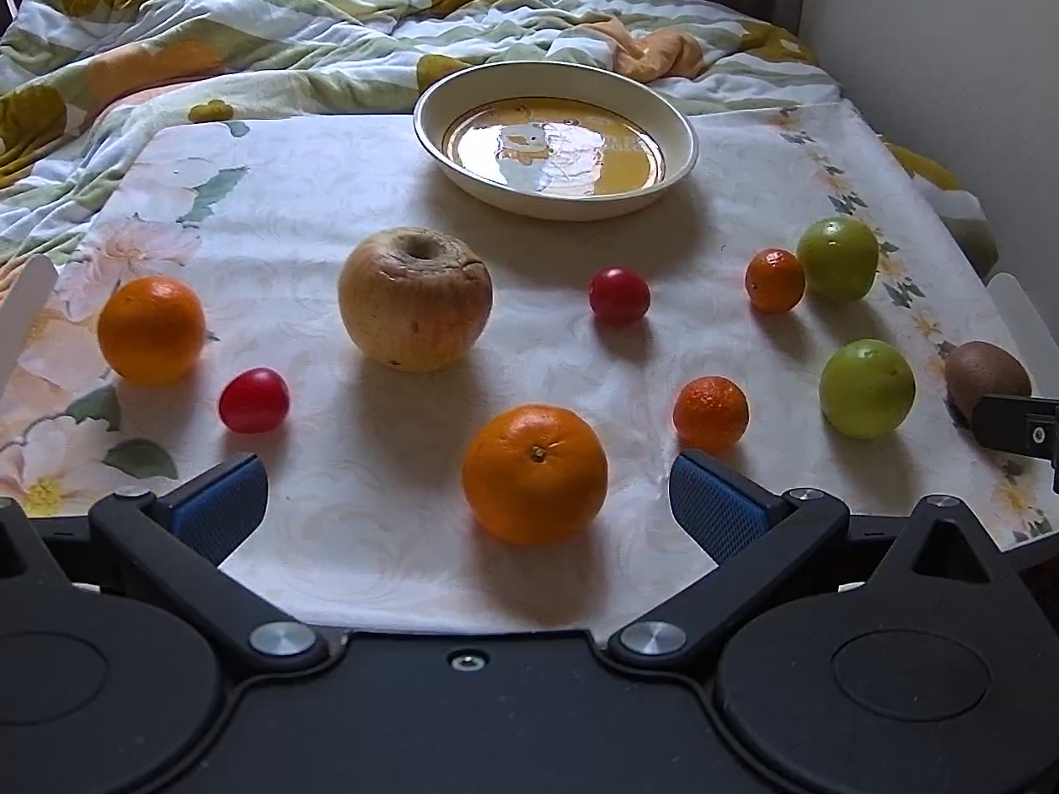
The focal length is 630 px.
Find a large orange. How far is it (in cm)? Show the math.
Position in the image: (536, 469)
Opposite edges: (462, 474), (607, 474)
Span in pixels = 607 - 462 = 145 px
Physical span ≈ 5.5 cm
Distance from the camera = focal length * physical span / span in pixels = 630 * 5.5 / 145 = 23.9 cm
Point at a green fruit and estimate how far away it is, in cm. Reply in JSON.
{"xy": [869, 389], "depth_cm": 25.2}
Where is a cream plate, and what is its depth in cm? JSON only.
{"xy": [536, 138], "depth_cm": 44.5}
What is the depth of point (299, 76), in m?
0.81
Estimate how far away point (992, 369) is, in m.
0.26
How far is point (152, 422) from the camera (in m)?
0.28
